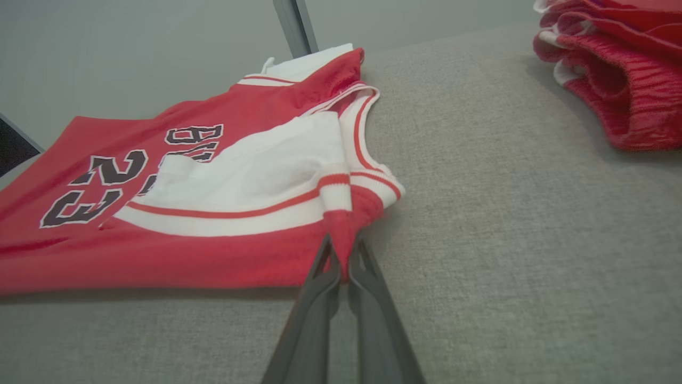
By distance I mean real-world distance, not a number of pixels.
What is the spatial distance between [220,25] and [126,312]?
0.680 metres

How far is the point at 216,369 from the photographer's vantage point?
114mm

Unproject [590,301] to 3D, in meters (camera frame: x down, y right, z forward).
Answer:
(0.033, 0.095, 0.095)

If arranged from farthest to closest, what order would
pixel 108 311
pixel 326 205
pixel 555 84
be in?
pixel 555 84, pixel 108 311, pixel 326 205

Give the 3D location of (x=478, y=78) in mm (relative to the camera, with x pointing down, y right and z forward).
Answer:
(-109, 114, 209)

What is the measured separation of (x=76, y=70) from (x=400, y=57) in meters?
0.907

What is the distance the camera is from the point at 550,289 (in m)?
0.100

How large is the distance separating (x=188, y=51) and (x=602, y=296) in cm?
84.1

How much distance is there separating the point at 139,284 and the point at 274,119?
0.152m

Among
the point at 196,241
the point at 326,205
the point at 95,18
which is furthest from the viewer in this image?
the point at 95,18

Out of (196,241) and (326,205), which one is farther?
(196,241)

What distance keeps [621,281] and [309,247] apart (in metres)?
0.123

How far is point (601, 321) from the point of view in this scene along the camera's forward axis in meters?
0.090

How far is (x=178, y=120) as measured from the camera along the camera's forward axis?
0.879 ft

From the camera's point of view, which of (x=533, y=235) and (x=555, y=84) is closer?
(x=533, y=235)

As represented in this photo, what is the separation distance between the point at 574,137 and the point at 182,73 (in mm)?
829

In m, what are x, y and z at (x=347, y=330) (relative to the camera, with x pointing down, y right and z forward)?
(0.049, 0.003, 0.108)

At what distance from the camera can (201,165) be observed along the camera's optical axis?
0.604 feet

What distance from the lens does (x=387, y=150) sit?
0.172 meters

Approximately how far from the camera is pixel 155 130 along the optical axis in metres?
0.263

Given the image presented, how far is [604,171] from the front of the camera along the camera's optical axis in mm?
126

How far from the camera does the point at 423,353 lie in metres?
0.098
